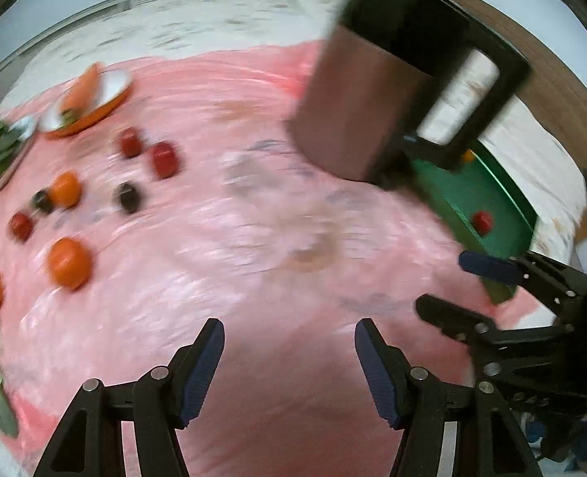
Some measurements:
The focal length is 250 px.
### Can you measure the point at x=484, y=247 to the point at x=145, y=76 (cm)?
53.9 centimeters or so.

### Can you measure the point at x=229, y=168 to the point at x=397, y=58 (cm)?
18.7 centimeters or so.

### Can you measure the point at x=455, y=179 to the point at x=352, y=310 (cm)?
29.3 centimeters or so.

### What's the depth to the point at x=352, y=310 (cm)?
Estimated at 19.2 centimeters.

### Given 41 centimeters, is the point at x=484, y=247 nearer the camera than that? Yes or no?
yes

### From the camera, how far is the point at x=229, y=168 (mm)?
Estimated at 236 millimeters.

